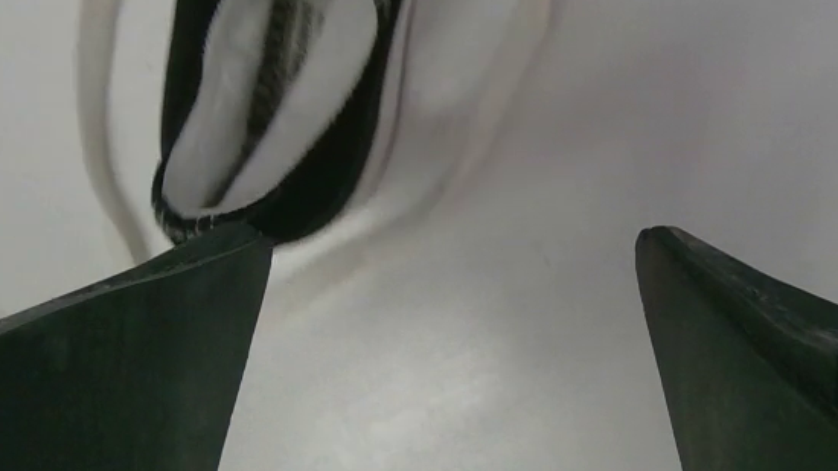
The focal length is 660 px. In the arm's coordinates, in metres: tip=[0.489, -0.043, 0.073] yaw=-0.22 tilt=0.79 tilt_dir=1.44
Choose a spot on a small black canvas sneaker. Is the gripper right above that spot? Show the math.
Small black canvas sneaker: at (329, 127)
Where the gripper would land: (468, 201)
Error right in the image ≈ -0.037 m
Error up in the image ≈ 0.024 m
Image right, in the arm's axes = (cos(yaw), sin(yaw)) = (cos(-0.22), sin(-0.22)) = (0.976, -0.218)
Image up, in the arm's axes = (-sin(yaw), cos(yaw)) = (0.218, 0.976)
Move = error right × image right + error up × image up = -0.037 × (0.976, -0.218) + 0.024 × (0.218, 0.976) = (-0.031, 0.031) m
New position = tip + move = (0.489, -0.043) + (-0.031, 0.031) = (0.458, -0.012) m
Distance to move = √((-0.031)² + 0.031²) = 0.044 m
Lined up (within 0.02 m)? 0.044 ≥ 0.02, so no
